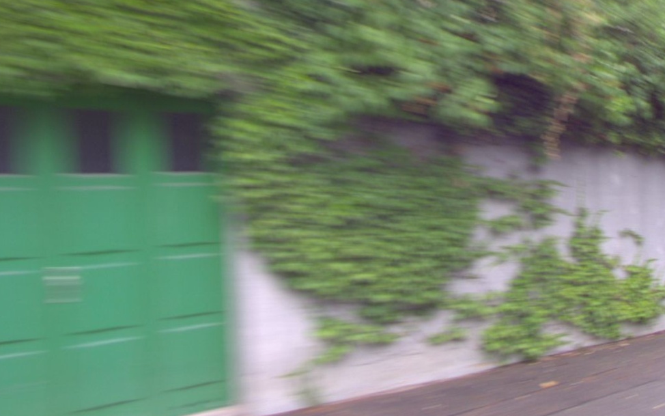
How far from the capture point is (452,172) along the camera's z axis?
19.3 ft

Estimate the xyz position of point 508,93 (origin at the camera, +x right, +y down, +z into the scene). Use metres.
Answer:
(1.63, -1.02, 6.14)

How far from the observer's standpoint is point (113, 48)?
428cm

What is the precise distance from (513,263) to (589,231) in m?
1.31

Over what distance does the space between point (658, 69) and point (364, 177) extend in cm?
372

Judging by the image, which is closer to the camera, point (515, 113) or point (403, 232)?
point (403, 232)

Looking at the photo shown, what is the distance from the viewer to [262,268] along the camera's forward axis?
4.94 metres

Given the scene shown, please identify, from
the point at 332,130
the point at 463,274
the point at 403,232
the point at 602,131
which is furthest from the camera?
the point at 602,131

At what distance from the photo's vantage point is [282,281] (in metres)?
5.00

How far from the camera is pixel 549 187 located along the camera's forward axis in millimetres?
6688

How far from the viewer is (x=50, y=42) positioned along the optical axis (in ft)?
13.4

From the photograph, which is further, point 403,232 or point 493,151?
point 493,151

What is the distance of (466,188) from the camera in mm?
5899

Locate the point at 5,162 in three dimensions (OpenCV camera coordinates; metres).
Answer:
(-1.93, -0.26, 4.30)

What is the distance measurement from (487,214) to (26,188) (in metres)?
3.78

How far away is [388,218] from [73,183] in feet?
7.57

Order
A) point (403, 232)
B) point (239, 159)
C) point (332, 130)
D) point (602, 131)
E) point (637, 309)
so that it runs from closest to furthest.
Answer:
1. point (239, 159)
2. point (332, 130)
3. point (403, 232)
4. point (602, 131)
5. point (637, 309)

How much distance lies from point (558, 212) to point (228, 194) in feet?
12.0

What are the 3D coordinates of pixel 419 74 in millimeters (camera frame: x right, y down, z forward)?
(621, -905, 4777)

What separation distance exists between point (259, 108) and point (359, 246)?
1.26 metres

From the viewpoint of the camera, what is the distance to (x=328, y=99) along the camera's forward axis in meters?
5.03

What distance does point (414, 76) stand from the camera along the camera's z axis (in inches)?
189

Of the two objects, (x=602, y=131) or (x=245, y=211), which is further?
(x=602, y=131)
